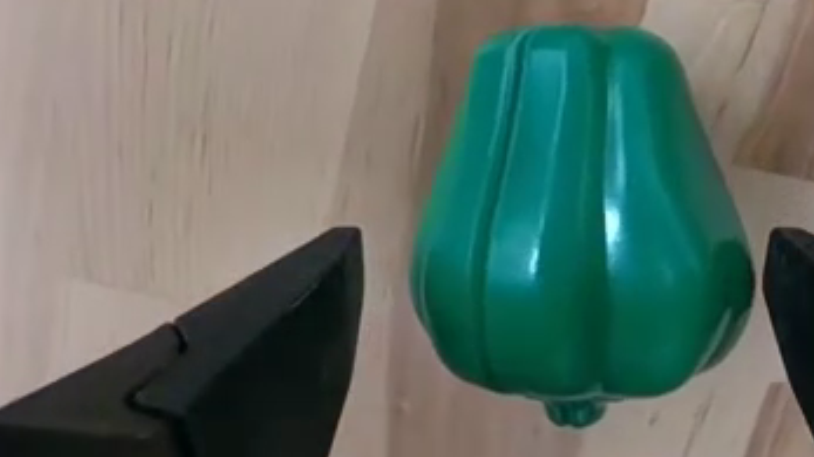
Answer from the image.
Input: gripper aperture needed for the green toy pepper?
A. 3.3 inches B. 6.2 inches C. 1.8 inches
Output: C. 1.8 inches
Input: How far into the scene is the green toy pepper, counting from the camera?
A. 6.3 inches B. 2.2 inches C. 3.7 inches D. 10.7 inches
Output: C. 3.7 inches
